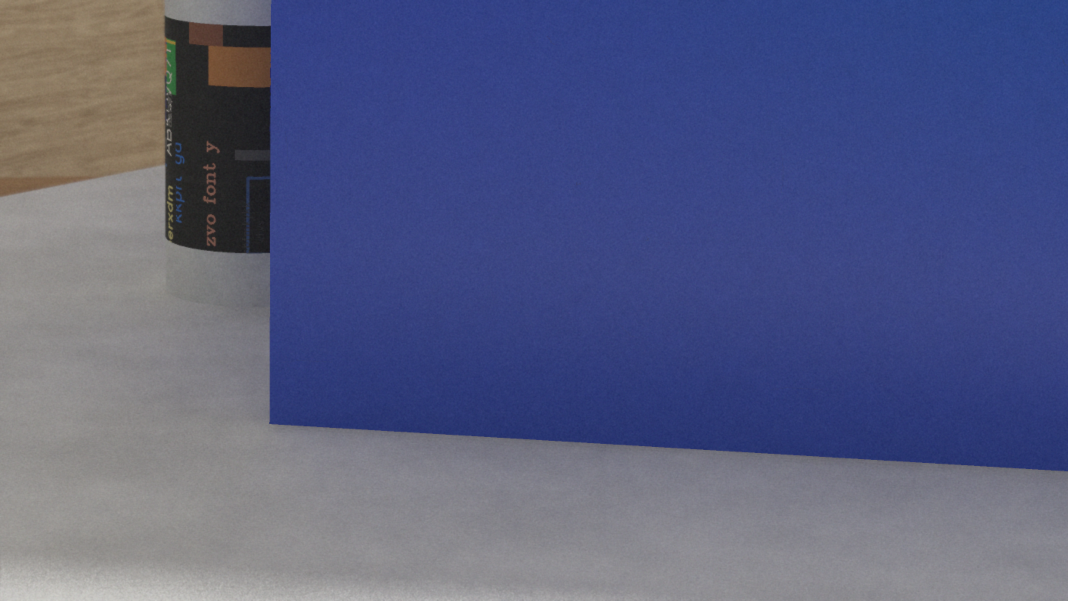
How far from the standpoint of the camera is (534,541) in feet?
1.831

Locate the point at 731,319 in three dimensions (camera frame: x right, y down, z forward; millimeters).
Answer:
(44, 4, 620)

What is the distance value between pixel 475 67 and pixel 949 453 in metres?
0.136

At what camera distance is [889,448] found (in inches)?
24.48

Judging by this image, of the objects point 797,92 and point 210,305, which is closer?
point 797,92

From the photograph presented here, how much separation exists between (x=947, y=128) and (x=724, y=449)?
0.088m

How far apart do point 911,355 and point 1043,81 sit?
0.220 ft

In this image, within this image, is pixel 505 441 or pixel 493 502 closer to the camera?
pixel 493 502

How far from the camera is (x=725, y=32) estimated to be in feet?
1.992

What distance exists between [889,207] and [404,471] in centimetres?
12.1

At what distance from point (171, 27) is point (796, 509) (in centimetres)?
25.9

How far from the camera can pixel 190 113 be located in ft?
2.474

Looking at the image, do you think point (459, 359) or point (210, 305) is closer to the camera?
point (459, 359)

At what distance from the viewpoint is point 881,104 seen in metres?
0.606

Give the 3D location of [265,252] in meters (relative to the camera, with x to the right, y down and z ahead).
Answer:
(-0.073, -0.013, 0.758)

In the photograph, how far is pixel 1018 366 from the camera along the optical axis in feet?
2.015

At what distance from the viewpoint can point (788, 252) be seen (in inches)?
24.23

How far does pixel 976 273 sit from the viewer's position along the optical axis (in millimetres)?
611

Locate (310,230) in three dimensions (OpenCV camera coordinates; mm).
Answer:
(-50, -16, 629)

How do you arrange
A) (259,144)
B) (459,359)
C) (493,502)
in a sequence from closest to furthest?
(493,502) → (459,359) → (259,144)

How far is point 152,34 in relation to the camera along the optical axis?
9.856 ft

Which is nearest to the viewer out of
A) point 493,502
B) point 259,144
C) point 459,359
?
point 493,502

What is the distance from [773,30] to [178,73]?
211 mm
